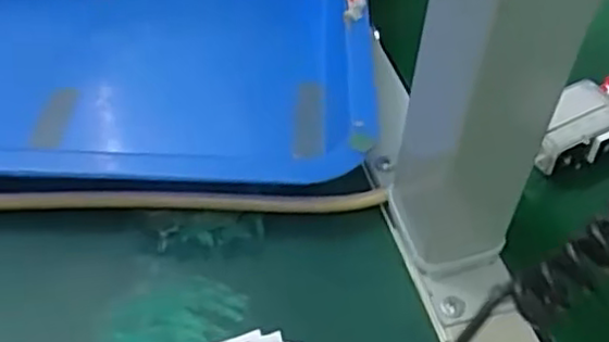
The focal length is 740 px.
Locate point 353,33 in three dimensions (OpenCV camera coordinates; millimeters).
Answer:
(27, -76, 405)

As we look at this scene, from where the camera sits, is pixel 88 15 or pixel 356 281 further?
pixel 88 15

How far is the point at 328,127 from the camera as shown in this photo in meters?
0.406

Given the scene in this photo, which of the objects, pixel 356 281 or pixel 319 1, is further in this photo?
pixel 319 1

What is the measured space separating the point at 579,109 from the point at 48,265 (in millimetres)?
274

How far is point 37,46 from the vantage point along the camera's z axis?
441mm

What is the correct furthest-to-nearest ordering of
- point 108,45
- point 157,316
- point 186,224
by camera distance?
point 108,45 > point 186,224 > point 157,316

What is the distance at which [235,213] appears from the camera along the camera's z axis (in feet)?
1.161

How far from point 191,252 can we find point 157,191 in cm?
3.5

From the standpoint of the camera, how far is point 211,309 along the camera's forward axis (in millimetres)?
321

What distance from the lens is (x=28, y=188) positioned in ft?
1.166

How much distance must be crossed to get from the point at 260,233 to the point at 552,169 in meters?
0.154

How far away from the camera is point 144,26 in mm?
458

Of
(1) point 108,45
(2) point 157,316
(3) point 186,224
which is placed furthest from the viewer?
(1) point 108,45

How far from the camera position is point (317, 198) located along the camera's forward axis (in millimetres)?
353

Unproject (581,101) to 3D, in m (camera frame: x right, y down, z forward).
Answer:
(0.149, -0.037, 0.390)

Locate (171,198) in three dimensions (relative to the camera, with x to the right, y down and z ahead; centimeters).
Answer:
(-6.2, 1.3, 35.2)

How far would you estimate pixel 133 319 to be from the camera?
316 millimetres

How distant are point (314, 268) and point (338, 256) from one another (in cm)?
1.3

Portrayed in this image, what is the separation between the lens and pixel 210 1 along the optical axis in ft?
1.544

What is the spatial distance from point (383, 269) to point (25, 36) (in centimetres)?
25.8

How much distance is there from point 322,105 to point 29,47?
0.177m

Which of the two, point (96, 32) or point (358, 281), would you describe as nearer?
point (358, 281)
